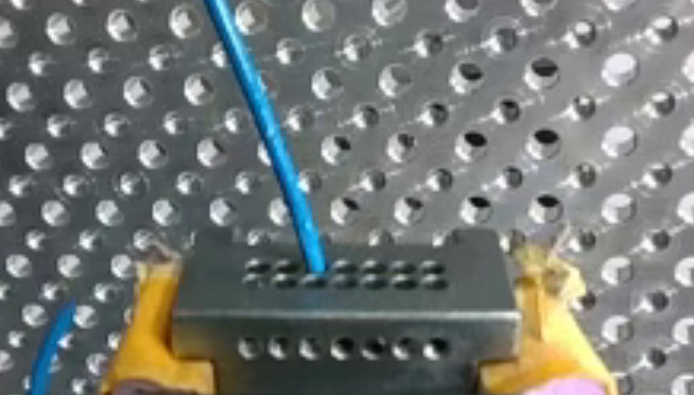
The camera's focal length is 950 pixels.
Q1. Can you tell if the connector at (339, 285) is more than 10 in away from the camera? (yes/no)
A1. no

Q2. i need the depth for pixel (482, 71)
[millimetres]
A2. approximately 264 mm

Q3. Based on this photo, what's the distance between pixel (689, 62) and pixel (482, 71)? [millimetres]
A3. approximately 53 mm

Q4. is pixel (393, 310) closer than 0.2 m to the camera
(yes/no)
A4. yes

